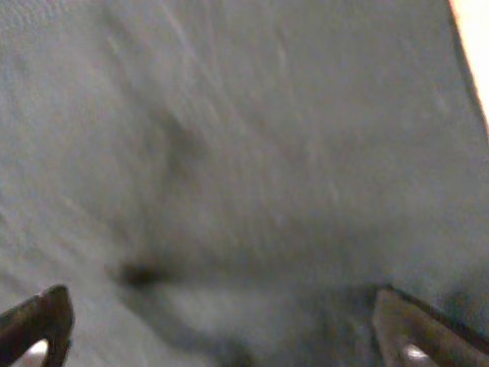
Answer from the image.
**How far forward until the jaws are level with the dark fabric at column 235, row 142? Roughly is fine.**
0.04 m

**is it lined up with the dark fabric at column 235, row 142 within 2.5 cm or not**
No

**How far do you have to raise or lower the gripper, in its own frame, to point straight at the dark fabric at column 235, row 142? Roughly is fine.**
Up 0.04 m

